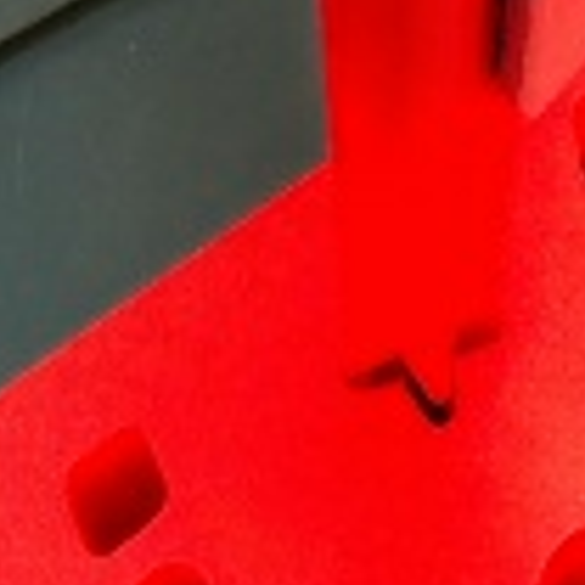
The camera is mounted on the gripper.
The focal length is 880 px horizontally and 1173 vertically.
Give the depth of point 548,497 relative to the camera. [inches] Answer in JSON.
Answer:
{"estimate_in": 7.1}
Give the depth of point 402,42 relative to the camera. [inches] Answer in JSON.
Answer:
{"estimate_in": 5.0}
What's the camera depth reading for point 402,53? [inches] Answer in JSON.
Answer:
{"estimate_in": 5.1}
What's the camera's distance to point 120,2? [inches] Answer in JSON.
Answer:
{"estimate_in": 12.6}
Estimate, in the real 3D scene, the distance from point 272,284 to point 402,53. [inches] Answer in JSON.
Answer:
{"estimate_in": 3.4}
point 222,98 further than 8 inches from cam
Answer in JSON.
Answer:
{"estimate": true}
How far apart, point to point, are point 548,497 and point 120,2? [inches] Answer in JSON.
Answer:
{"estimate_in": 8.3}
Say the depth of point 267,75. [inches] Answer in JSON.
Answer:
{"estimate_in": 11.8}
